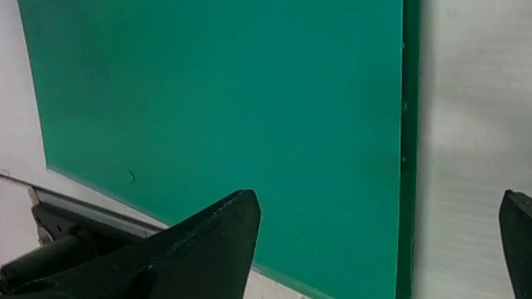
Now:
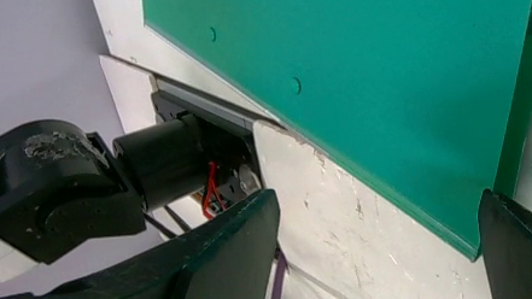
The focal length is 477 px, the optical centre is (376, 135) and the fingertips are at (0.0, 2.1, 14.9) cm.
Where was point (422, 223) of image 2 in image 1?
out of view
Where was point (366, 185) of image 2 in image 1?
[273, 280]
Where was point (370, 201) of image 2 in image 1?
[273, 297]
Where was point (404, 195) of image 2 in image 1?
[311, 286]
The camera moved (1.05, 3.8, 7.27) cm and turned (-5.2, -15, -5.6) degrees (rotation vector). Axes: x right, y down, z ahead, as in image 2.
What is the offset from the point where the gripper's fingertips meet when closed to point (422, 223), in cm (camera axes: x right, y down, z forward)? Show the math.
In image 1: out of view, so can't triangulate
Estimated depth: about 19.9 cm
Right of the camera = (x - centre x) * depth / focal length = (422 - 376) * 19.9 / 477 = 1.9 cm
Down from the camera = (y - centre y) * depth / focal length = (223 - 135) * 19.9 / 477 = 3.7 cm
Offset = (right, down, depth) - fingertips = (1.9, 3.7, 19.9) - (0.0, 2.1, 14.9) = (1.9, 1.6, 5.0) cm
Between the fingers? no
